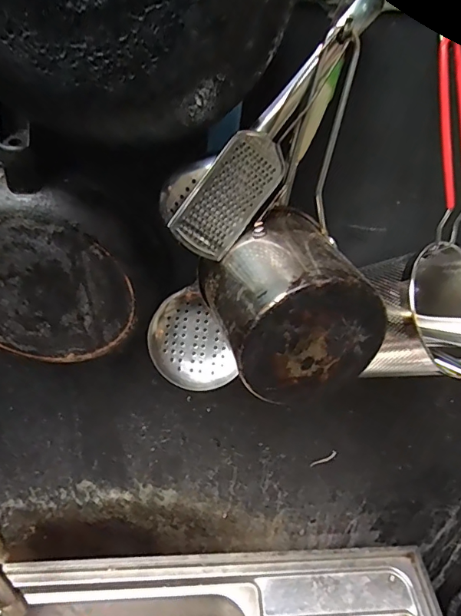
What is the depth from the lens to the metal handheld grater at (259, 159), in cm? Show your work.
Edge pixels: (349, 39), (188, 249)
True size parallel to the image plane ≈ 20.0 cm
Size in the image = √((349 - 188)² + (249 - 39)²) = 265 px
Focal length ≈ 460 px
Distance from the camera = focal length · true size / size in the image = 460 · 20.0 / 265 = 34.7 cm
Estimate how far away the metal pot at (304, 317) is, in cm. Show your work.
Edge pixels: (242, 235), (348, 382)
True size parallel to the image plane ≈ 14.6 cm
Size in the image = √((348 - 242)² + (382 - 235)²) = 181 px
Distance from the camera = focal length · true size / size in the image = 460 · 14.6 / 181 = 37.1 cm
